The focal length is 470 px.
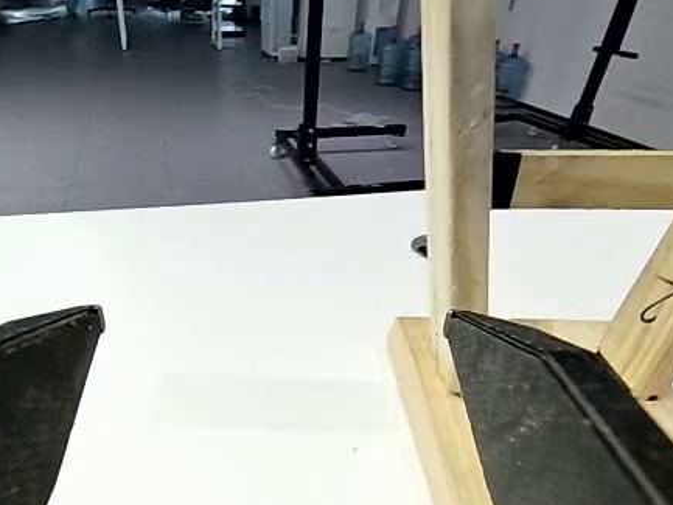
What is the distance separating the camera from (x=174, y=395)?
25.7cm

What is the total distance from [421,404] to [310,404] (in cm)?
6.5

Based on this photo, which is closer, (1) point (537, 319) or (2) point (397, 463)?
(2) point (397, 463)

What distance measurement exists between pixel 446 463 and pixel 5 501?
0.181 metres

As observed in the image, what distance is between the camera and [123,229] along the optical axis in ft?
1.378

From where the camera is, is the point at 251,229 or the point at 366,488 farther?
the point at 251,229

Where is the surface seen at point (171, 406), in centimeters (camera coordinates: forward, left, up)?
(25.0, 9.2, -8.6)

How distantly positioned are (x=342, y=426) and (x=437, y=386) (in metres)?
0.055

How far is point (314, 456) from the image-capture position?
0.232 metres

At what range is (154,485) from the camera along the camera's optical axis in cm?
20.8

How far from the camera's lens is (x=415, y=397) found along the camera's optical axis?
9.49 inches

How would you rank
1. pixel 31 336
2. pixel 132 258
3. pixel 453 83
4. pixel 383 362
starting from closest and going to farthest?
pixel 31 336 → pixel 453 83 → pixel 383 362 → pixel 132 258

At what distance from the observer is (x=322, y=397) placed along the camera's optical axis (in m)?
0.268

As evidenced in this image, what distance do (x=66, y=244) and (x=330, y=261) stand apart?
22.9 centimetres

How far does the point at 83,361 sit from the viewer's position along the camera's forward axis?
82 mm

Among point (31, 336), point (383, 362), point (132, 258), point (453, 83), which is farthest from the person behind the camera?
point (132, 258)

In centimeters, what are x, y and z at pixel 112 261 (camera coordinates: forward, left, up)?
(37.2, 18.4, -0.7)

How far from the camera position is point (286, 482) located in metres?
0.218

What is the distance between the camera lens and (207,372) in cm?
27.7

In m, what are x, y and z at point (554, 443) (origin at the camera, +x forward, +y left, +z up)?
(0.066, -0.029, -0.026)

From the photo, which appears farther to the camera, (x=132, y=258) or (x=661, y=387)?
(x=132, y=258)
